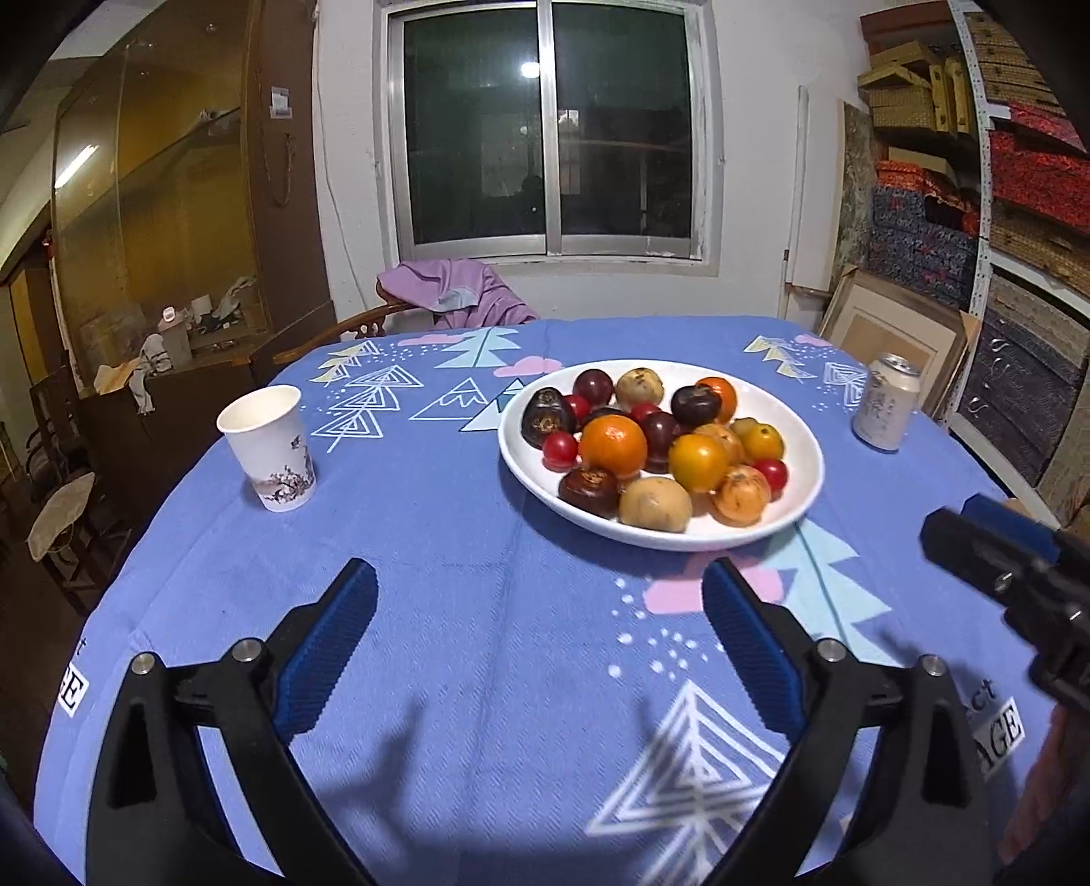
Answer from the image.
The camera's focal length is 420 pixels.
Input: Someone facing the camera is told to glance toward the white plate at pixel (x=751, y=401). With 12 o'clock straight ahead, should they glance nearer 9 o'clock or 3 o'clock? Answer in JSON.
Output: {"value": "9 o'clock"}
Input: A person stands in front of the camera, facing it. Which of their hands, right or left, is farther from the white plate at pixel (x=751, y=401)? Answer in JSON.
Output: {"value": "right"}
